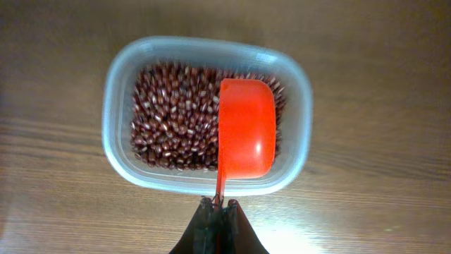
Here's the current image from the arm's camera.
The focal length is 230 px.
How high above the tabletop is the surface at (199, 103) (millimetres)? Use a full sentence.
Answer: Measured up from the tabletop, the surface at (199, 103) is at 49 mm.
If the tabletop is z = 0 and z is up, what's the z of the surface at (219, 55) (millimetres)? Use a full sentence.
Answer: Measured up from the tabletop, the surface at (219, 55) is at 68 mm.
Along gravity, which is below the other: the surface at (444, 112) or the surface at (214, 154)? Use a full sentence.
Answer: Of the surface at (444, 112) and the surface at (214, 154), the surface at (444, 112) is lower.
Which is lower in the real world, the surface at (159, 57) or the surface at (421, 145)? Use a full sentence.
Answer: Of the surface at (159, 57) and the surface at (421, 145), the surface at (421, 145) is lower.
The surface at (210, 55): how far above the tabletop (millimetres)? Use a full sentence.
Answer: Measured up from the tabletop, the surface at (210, 55) is at 67 mm.
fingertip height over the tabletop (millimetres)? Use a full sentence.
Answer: To bring its tips level with the tabletop, the hand must descend 159 mm.
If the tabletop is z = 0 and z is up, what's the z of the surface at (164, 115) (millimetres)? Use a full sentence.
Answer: Measured up from the tabletop, the surface at (164, 115) is at 49 mm.
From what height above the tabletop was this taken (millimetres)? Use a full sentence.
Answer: The lens's height over the tabletop is 254 mm.
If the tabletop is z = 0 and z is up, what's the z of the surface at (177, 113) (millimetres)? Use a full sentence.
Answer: Measured up from the tabletop, the surface at (177, 113) is at 49 mm.
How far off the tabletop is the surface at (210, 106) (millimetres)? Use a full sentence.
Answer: Relative to the tabletop, the height of the surface at (210, 106) is 50 mm.
